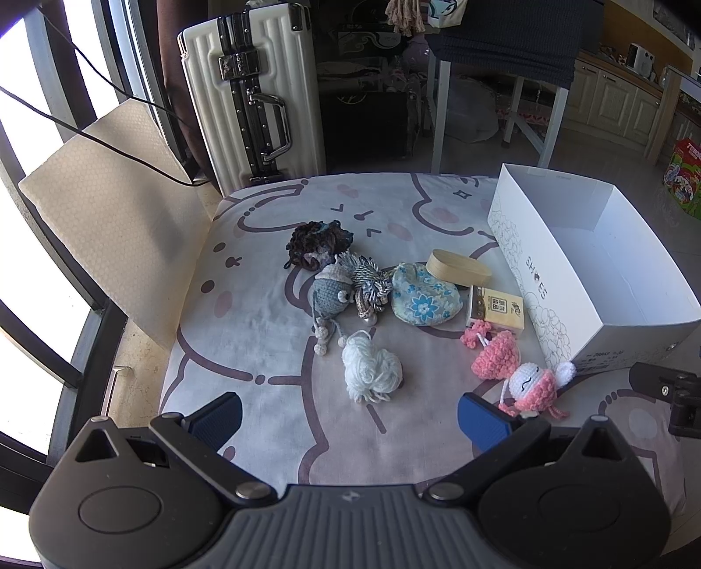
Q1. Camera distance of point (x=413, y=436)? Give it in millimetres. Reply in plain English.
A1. The camera is separated from point (x=413, y=436) by 320 mm.

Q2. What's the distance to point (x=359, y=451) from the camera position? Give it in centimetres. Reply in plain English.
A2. From the viewpoint of this photo, point (x=359, y=451) is 31.4 cm away.

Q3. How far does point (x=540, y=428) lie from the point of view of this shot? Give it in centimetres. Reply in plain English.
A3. From the lens, point (x=540, y=428) is about 7.9 cm away.

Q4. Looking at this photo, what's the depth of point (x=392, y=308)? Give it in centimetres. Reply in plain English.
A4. Relative to the camera, point (x=392, y=308) sits at a depth of 39.7 cm.

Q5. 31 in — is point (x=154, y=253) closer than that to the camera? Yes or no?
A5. Yes

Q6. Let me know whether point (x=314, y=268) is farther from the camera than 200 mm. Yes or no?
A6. Yes

